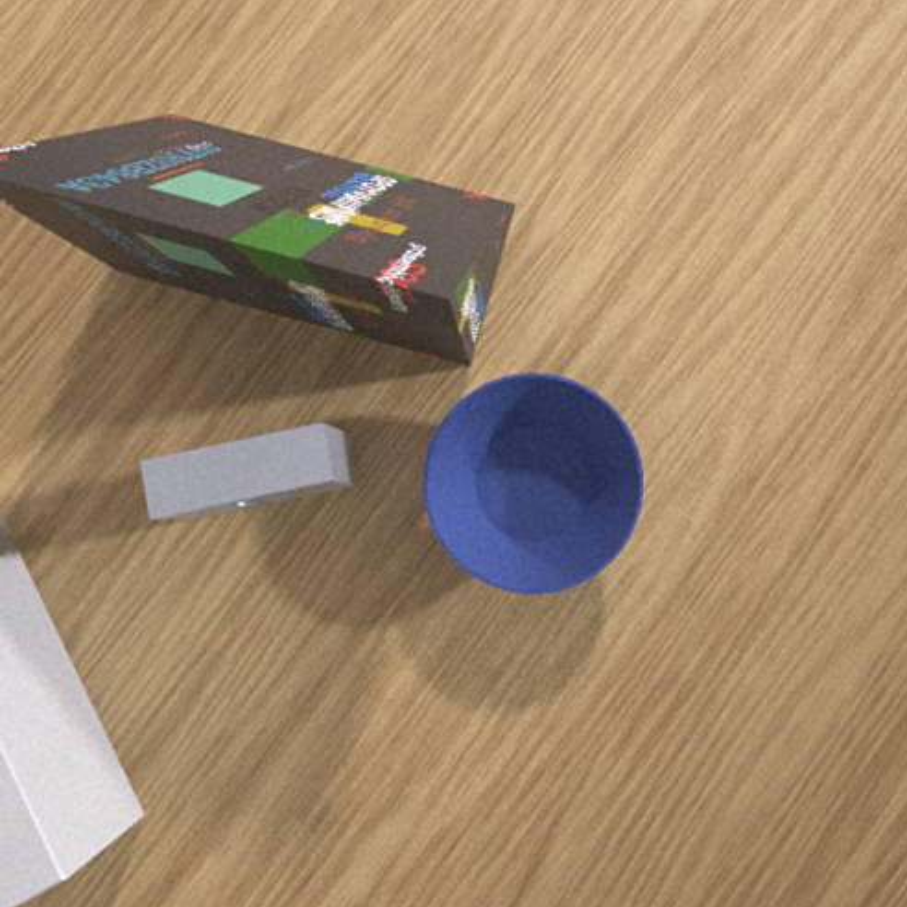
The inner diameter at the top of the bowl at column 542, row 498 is 7.7 cm.
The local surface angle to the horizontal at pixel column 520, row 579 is 56°.
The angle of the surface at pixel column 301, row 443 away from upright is 90°.
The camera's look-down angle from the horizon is 85°.
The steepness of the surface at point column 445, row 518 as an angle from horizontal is 56°.
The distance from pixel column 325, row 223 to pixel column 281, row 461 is 8.5 cm.
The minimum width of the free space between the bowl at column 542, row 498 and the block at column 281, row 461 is 2.9 cm.
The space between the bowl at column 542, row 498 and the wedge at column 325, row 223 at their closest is 1.3 cm.
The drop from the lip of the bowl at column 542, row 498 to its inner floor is 2.4 cm.
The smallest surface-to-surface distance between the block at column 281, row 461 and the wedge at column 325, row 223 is 3.9 cm.
